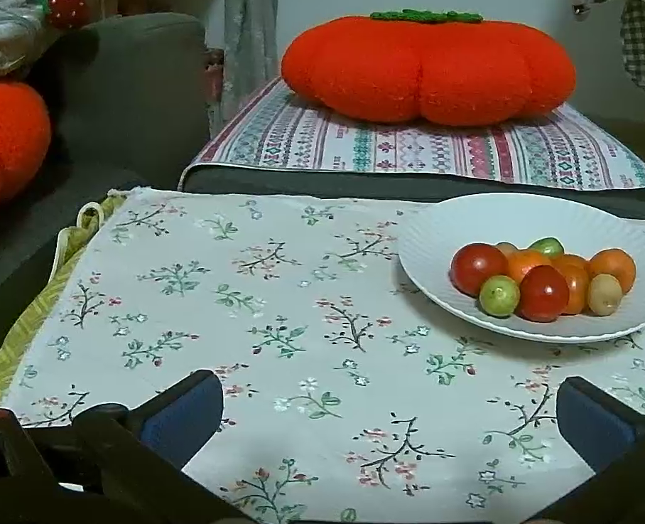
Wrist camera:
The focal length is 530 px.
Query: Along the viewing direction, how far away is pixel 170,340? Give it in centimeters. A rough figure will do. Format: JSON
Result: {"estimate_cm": 35}
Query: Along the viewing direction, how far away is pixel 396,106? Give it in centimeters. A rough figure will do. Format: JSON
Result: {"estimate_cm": 54}
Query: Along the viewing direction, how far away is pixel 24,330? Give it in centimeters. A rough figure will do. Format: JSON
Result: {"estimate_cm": 36}
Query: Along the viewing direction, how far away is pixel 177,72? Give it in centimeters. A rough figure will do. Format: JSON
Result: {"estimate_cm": 62}
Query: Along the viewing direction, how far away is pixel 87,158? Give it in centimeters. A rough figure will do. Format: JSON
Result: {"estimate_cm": 59}
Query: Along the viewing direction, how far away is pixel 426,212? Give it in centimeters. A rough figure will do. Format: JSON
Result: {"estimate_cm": 43}
